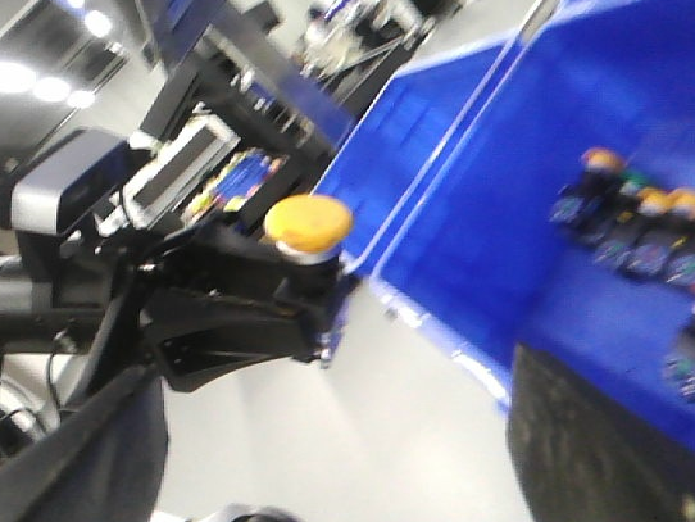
- How far do you reckon the spot at [286, 235] is from the spot at [91, 245] in metres? Digits only.
= 0.120
- how far apart the spot at [114, 498] and the spot at [510, 177]
In metres, please. Digits only.
= 0.585
- When you look at this picture and think about how far things are from the camera, which would you say is nearer, the spot at [91, 245] or the spot at [372, 203]?
= spot at [91, 245]
